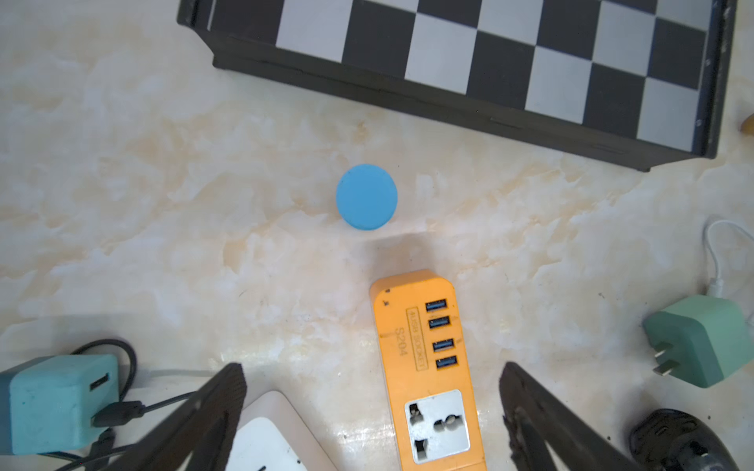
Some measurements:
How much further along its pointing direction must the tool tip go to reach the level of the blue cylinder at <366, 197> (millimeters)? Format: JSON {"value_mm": 55}
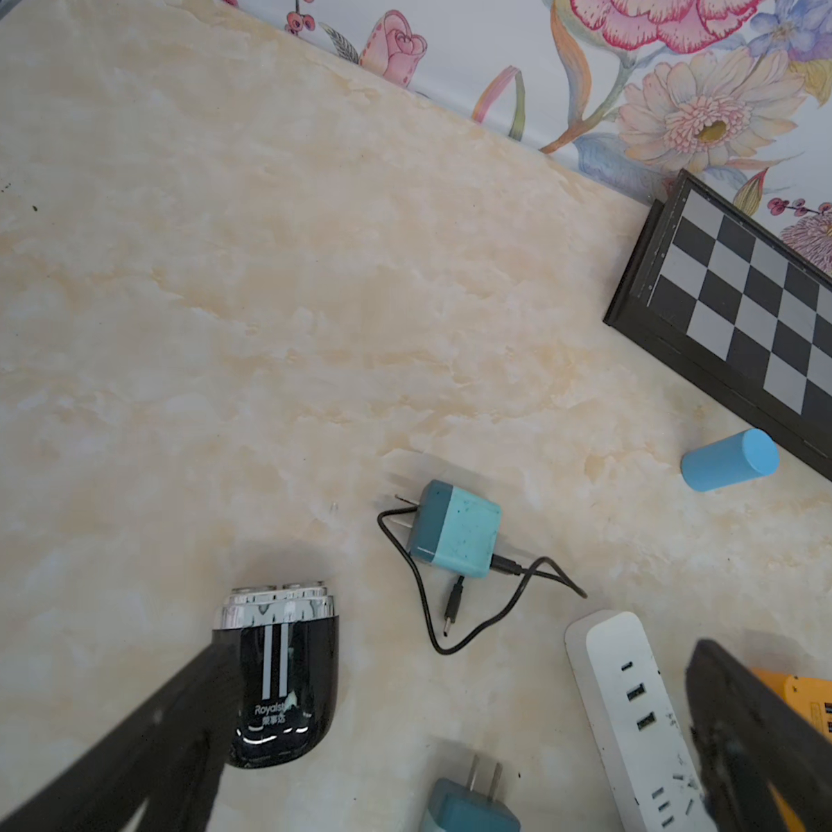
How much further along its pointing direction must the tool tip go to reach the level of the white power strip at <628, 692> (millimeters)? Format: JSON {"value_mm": 101}
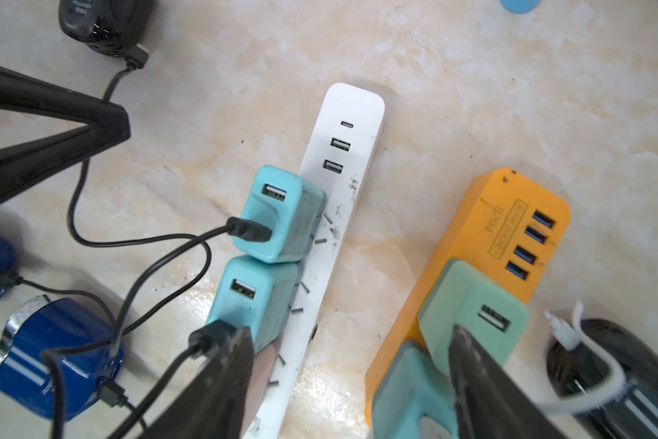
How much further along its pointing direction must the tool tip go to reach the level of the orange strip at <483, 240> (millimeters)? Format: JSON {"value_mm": 73}
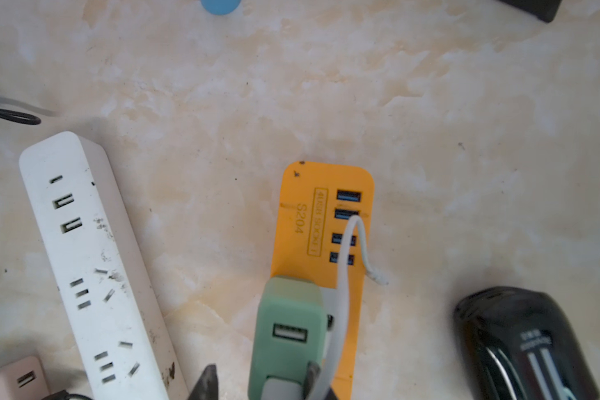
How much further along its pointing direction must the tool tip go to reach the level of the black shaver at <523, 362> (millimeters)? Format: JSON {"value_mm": 35}
